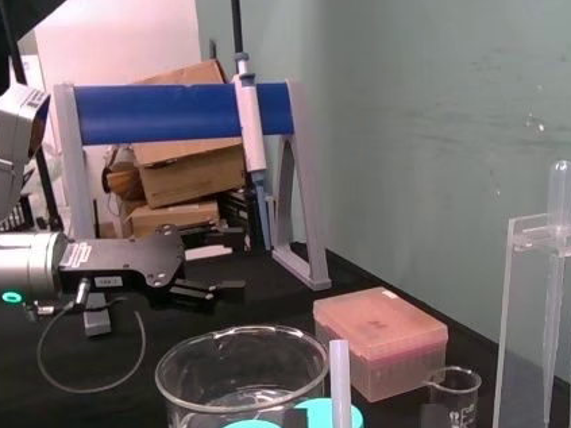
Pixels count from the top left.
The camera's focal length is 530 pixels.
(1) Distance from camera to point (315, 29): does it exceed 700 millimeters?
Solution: Yep.
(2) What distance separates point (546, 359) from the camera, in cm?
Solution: 30.1 centimeters.
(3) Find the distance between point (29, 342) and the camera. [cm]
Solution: 60.8 centimeters.
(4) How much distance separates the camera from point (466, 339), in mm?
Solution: 539 millimeters.
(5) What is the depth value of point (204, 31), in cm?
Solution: 260.0 centimeters.
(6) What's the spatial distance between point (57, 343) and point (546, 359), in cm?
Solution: 50.5 centimeters.
